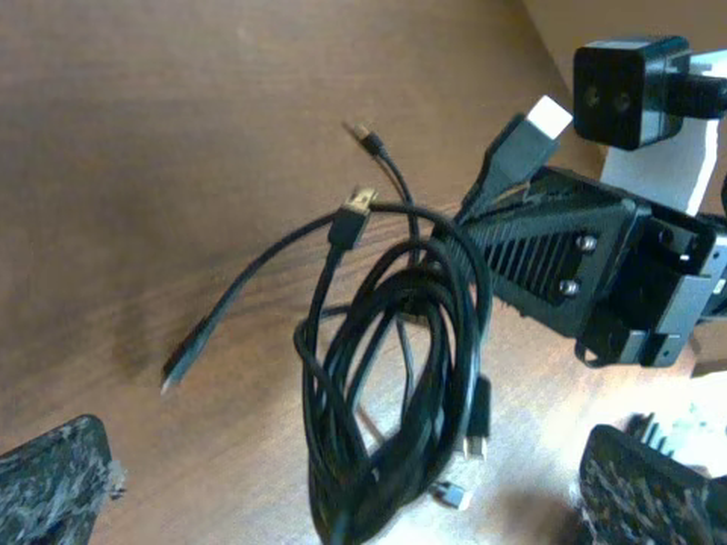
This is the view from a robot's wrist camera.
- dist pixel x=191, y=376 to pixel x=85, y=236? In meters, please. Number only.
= 0.10
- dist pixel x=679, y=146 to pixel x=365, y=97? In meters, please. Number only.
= 0.34
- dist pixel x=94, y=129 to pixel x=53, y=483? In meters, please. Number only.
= 0.29
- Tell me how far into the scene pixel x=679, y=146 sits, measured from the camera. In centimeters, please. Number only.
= 21
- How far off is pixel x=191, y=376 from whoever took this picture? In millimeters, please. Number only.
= 291
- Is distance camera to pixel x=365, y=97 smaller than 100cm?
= Yes.
